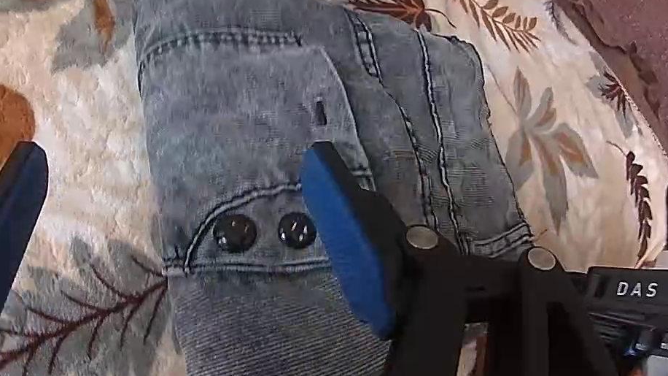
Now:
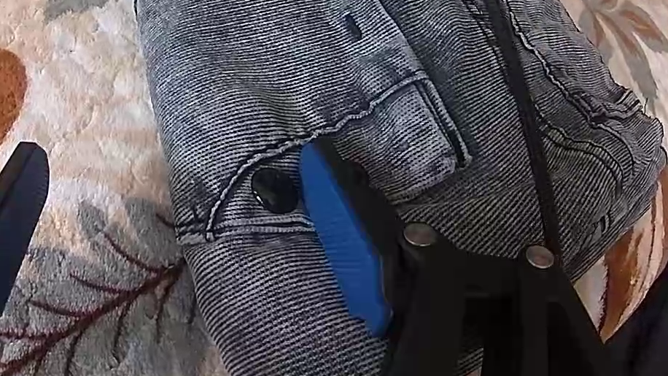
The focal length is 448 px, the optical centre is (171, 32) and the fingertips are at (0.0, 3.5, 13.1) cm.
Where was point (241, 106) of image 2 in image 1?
[216, 167]
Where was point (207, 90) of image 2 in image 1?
[191, 155]
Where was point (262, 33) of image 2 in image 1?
[245, 108]
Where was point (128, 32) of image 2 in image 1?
[123, 96]
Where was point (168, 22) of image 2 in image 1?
[169, 98]
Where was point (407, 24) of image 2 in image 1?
[365, 131]
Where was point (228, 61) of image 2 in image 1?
[213, 130]
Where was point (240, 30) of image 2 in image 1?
[226, 105]
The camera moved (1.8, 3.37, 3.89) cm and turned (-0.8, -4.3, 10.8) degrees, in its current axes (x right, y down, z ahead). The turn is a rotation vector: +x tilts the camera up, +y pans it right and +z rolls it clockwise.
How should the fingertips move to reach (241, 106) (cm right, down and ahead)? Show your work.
In image 1: (216, 167)
Lens distortion: too large to triangulate
Depth: about 12.9 cm
Right of the camera = (x - centre x) * depth / focal length = (241 - 171) * 12.9 / 448 = 2.0 cm
Down from the camera = (y - centre y) * depth / focal length = (106 - 32) * 12.9 / 448 = 2.1 cm
From the fingertips = (right, down, depth) - fingertips = (2.0, 2.1, 12.9) - (0.0, 3.5, 13.1) = (2.0, -1.4, -0.2) cm
Between the fingers? maybe
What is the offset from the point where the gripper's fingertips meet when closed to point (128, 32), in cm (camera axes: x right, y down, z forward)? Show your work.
In image 1: (123, 96)
Lens distortion: small
Without the rotation = (123, 96) rotated by (0.8, 4.3, -10.8) degrees = (169, 94)
Disparity in y = 94 - 32 = 62 px
Pixels from centre = 94 - 32 = 62 px
Depth = (focal length * move down - pixels from centre * move ahead) / disparity = (448 * 3.37 - 62 * 3.89) / 62 = (1509.76 - 241.18) / 62 = 1268.58 / 62 = 20.5 cm
Right of the camera = (x - centre x) * depth / focal length = (128 - 171) * 20.5 / 448 = -2.0 cm
Down from the camera = (y - centre y) * depth / focal length = (32 - 32) * 20.5 / 448 = 0.0 cm
From the fingertips = (right, down, depth) - fingertips = (-2.0, 0.0, 20.5) - (0.0, 3.5, 13.1) = (-2.0, -3.5, 7.4) cm
Between the fingers? no
